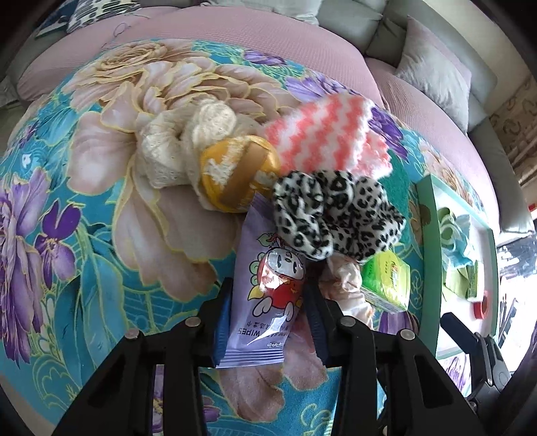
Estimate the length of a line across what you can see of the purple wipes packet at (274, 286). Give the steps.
True span ≈ 3.9 cm
Edges: (233, 280), (301, 291)
Span in the image = √((301 - 233)² + (291 - 280)²) = 69 px
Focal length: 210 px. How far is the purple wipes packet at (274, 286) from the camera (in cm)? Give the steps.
Depth = focal length · true span / span in the image = 210 · 3.9 / 69 = 11.9 cm
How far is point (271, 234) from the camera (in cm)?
11.4
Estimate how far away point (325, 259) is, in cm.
12.0
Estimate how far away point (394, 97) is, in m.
0.373
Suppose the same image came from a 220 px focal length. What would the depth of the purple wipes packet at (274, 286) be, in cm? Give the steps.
Depth = focal length · true span / span in the image = 220 · 3.9 / 69 = 12.4 cm
